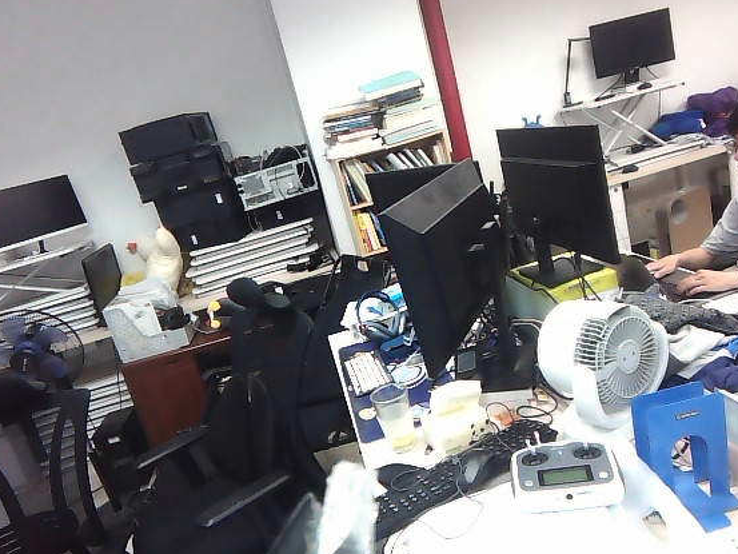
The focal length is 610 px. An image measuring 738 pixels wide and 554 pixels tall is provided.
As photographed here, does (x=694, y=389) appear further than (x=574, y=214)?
No

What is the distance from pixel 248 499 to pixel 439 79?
261.4 cm

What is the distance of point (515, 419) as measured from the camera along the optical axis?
135.7cm

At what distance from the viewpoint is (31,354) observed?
2.699 m

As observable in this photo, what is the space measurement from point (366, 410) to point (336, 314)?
912 mm

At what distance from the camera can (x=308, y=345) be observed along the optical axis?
6.167 ft

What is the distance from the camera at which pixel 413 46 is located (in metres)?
3.317

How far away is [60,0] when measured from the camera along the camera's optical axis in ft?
10.541

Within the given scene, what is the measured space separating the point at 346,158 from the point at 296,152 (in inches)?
13.72

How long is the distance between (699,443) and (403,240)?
2.080 ft

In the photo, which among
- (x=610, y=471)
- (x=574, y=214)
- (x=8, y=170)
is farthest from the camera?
(x=8, y=170)

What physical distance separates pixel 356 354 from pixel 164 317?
1.395 metres

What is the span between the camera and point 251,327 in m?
2.031

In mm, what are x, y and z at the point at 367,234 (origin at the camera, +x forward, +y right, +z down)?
(3348, -7, -237)

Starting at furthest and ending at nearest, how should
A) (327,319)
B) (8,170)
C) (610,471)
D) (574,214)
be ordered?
(8,170) → (327,319) → (574,214) → (610,471)

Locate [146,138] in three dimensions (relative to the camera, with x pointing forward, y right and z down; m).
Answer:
(3.313, -1.208, -0.753)

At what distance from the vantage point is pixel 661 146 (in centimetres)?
370.1

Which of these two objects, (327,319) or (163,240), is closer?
(327,319)

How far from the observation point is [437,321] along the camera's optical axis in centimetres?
126.4

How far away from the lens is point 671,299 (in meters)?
1.791

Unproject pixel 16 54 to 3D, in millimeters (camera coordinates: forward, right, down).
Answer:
(3232, -1861, -1178)

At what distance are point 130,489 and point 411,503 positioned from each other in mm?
2119

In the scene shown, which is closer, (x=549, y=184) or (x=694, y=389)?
(x=694, y=389)
